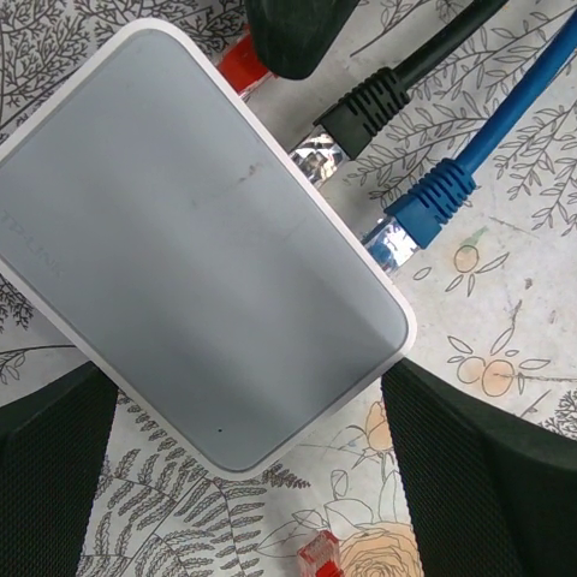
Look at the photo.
> How wide should I open the fingers to get around the white switch in cm?
About 6.9 centimetres, judging by the image.
> Figure out the length of the white switch. Report lengths in cm.
It comes to about 10.2 centimetres.
